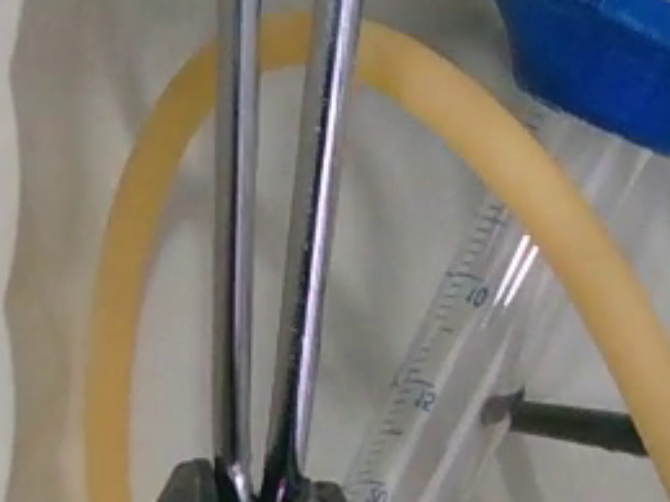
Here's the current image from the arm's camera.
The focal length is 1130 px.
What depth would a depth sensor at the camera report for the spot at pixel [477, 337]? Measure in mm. Looks like 197 mm.
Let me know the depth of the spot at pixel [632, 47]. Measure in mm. Maybe 155 mm.
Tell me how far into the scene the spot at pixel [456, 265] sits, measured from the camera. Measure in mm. About 200 mm.
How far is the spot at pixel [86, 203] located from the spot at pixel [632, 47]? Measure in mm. Just about 91 mm.
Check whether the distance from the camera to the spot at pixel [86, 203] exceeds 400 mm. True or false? false
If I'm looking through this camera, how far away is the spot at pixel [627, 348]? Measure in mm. 136 mm, roughly.
